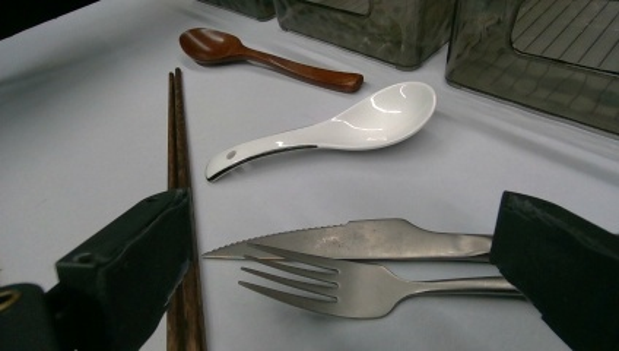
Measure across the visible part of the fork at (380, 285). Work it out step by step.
True span ≈ 2.0 cm
Edge pixels: (377, 317), (383, 266)
Span in the image = sqrt((383 - 377)^2 + (317 - 266)^2) = 51 px
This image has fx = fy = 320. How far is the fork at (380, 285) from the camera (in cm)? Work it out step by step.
Distance from the camera = focal length * true span / span in the image = 320 * 2.0 / 51 = 12.5 cm
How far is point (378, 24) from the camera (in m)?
0.211
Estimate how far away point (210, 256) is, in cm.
15.2
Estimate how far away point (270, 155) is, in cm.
19.0
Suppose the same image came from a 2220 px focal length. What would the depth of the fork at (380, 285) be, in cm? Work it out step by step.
Distance from the camera = focal length * true span / span in the image = 2220 * 2.0 / 51 = 87.1 cm
